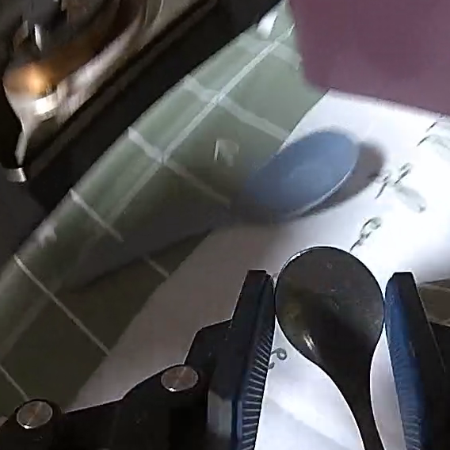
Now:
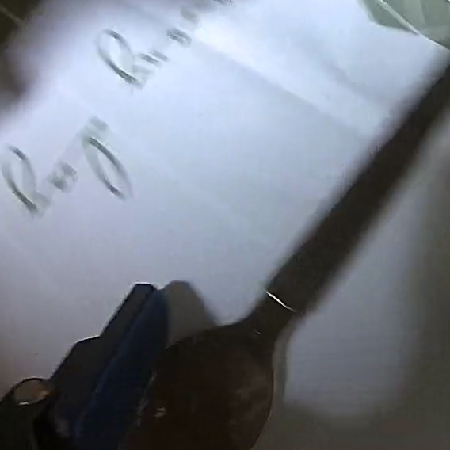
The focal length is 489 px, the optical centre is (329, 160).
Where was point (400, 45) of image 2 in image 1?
hidden
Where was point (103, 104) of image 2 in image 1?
hidden
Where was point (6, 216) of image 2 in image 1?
out of view
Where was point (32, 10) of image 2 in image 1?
[117, 343]
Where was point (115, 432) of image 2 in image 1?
on the gripper
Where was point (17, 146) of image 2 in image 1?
out of view
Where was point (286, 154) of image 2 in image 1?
out of view
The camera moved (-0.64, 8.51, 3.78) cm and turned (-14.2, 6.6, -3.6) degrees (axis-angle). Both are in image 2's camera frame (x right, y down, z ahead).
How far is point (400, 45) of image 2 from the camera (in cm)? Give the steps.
Match in image 1: hidden, so can't triangulate
Estimated depth ≈ 15.2 cm
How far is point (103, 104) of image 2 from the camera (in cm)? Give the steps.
Match in image 1: hidden, so can't triangulate
Estimated depth ≈ 14.2 cm
